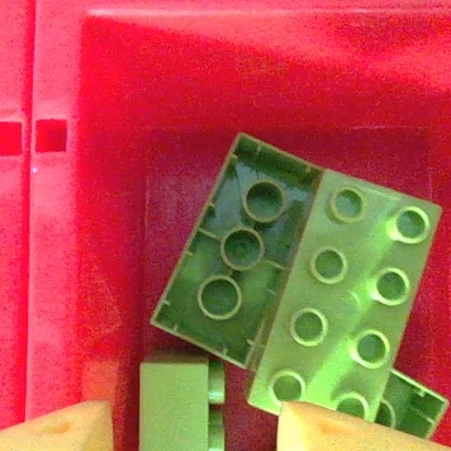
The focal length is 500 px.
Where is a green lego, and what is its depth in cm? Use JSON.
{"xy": [183, 388], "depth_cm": 13.8}
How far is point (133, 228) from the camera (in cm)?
15.1
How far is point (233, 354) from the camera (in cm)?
14.7
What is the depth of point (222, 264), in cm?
14.9
